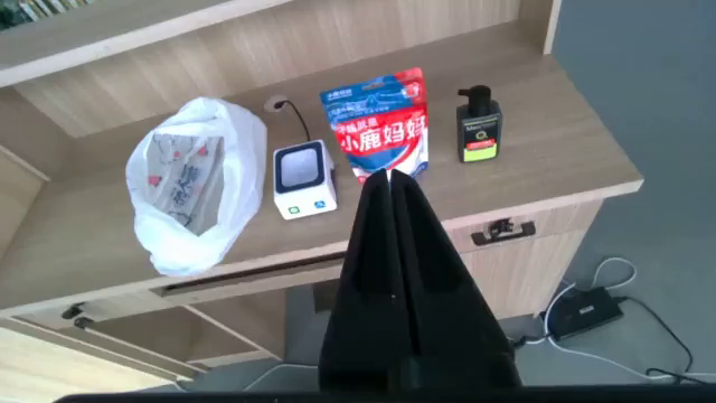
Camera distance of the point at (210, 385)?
1.151 m, roughly.

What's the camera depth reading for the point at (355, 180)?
0.641 m, roughly.

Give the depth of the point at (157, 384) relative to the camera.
Roughly 1.173 m from the viewpoint.

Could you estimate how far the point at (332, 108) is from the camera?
The point at (332, 108) sits about 0.544 m away.

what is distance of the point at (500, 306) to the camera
The camera is 0.984 m from the point at (500, 306).

